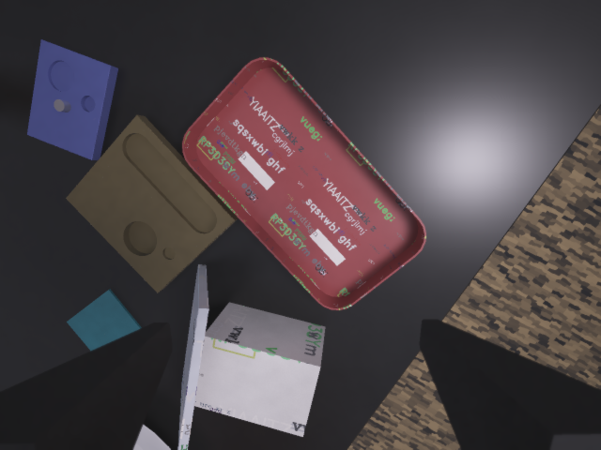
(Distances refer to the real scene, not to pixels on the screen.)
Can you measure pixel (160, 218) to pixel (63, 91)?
approximately 0.15m
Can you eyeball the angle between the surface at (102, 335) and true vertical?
approximately 90°
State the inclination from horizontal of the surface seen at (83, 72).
approximately 0°
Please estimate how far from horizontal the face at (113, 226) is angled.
approximately 0°
